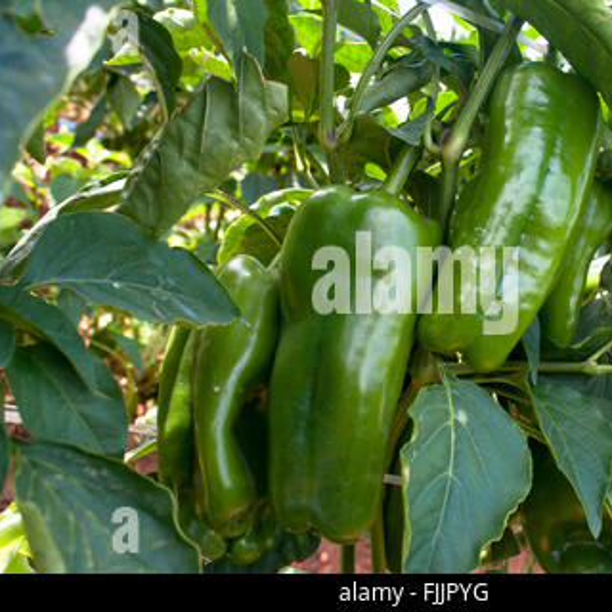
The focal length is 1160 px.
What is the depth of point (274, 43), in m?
0.553
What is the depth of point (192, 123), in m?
0.474
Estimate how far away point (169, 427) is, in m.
0.504
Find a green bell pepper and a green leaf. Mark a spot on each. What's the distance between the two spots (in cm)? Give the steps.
Green bell pepper: at (339, 362), depth: about 48.2 cm
Green leaf: at (127, 270), depth: about 45.4 cm
Difference in the image plane: about 9.0 cm
Depth difference = 48.2 - 45.4 = 2.8 cm
Distance = sqrt(difference in the image plane^2 + depth difference^2) = sqrt(9.0^2 + 2.8^2) = 9.4 cm
